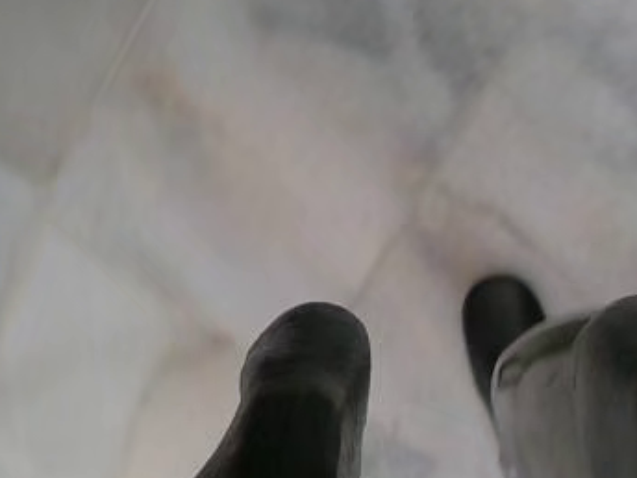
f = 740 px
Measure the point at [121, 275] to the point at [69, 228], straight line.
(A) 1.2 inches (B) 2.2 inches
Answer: (B)
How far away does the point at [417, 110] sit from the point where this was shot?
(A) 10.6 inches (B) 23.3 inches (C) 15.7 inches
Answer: (B)
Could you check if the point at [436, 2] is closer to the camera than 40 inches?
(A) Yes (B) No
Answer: (A)
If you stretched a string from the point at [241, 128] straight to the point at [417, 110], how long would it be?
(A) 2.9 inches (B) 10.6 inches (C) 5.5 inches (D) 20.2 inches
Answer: (C)
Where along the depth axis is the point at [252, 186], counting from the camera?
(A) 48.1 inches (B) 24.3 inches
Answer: (B)
